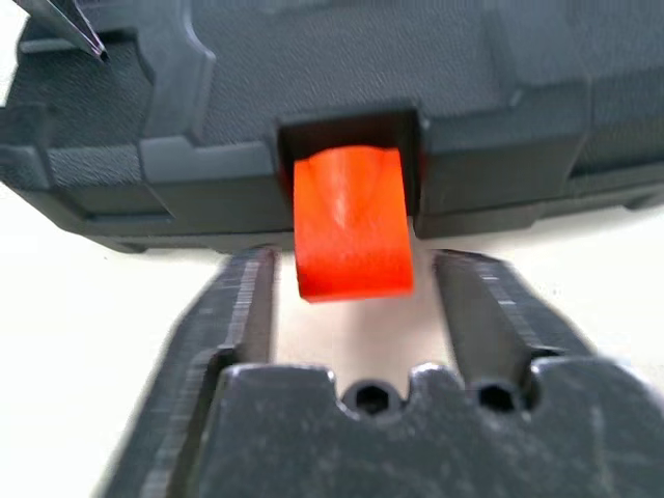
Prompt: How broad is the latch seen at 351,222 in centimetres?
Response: Roughly 3 centimetres.

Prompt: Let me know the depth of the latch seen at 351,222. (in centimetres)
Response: Roughly 10 centimetres.

